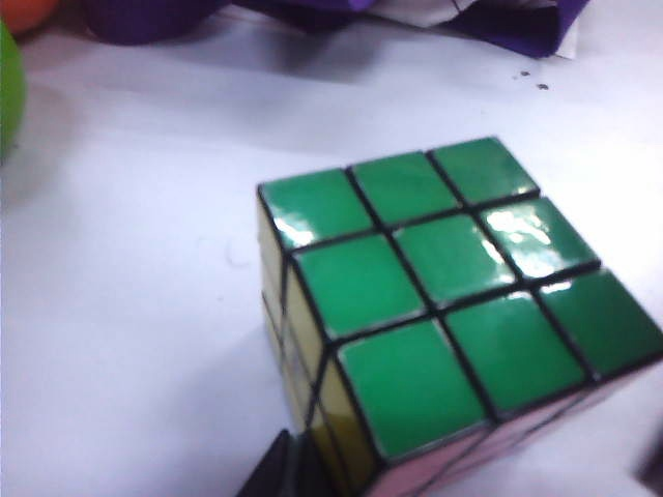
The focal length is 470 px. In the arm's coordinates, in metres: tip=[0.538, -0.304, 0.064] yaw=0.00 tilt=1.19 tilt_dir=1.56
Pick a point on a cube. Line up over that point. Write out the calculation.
Cube: pixel (445, 320)
Going straight down, the gripper lands at: (297, 468)
Error right in the image ~ 0.025 m
Error up in the image ~ 0.010 m
Image right, in the arm's axes = (cos(yaw), sin(yaw)) = (cos(0.00), sin(0.00)) = (1.000, 0.000)
Image up, in the arm's axes = (-sin(yaw), cos(yaw)) = (0.000, 1.000)
Move = error right * image right + error up * image up = 0.025 * (1.000, 0.000) + 0.010 * (0.000, 1.000) = (0.025, 0.010) m
New position = tip + move = (0.538, -0.304) + (0.025, 0.010) = (0.563, -0.294) m
Distance to move = sqrt(0.025**2 + 0.010**2) = 0.027 m
Lined up to begin with (within 0.02 m)? 0.027 >= 0.02, so no
